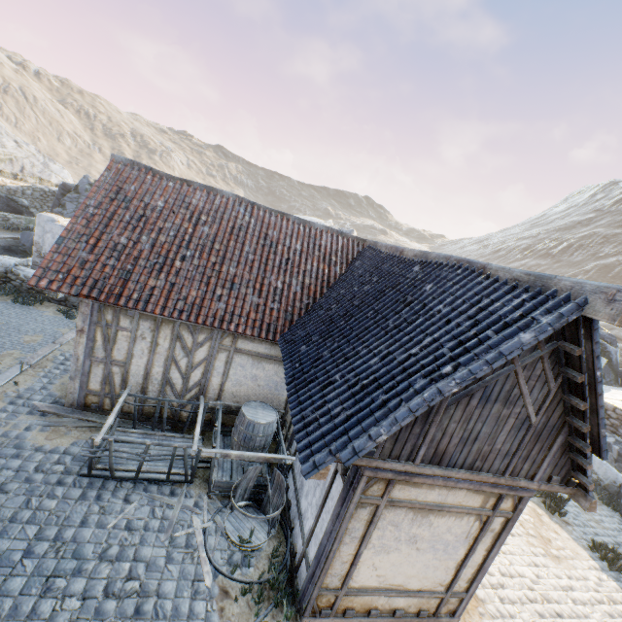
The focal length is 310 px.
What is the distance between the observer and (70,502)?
5.49 meters

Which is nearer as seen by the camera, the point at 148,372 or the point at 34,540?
the point at 34,540

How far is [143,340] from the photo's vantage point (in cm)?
730

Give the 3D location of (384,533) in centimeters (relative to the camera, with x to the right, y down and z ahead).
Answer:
(110, 333, 466)

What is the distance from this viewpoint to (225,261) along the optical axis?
26.9 ft

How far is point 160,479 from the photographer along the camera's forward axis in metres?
6.35

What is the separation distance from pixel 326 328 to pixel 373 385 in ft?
8.41

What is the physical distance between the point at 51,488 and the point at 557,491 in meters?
8.73

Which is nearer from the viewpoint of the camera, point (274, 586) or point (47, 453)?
point (274, 586)

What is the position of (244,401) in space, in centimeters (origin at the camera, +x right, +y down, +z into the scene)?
(-176, 240, 822)

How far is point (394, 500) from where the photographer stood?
446 cm

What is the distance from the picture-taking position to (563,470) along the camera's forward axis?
500cm

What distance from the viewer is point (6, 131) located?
2753 cm

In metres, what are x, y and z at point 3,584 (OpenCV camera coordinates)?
(-4.18, 3.72, 4.23)

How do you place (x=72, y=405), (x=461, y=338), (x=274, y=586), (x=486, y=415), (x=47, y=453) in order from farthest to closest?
(x=72, y=405) > (x=47, y=453) > (x=274, y=586) > (x=486, y=415) > (x=461, y=338)

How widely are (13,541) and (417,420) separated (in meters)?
6.30

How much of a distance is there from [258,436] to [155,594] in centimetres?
314

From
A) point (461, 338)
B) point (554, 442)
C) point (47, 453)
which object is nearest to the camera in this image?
point (461, 338)

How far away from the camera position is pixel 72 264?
6.89 meters

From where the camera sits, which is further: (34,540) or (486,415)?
(34,540)

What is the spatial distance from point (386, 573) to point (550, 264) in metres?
95.0

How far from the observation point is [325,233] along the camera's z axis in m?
10.0

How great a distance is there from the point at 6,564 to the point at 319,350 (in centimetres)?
558
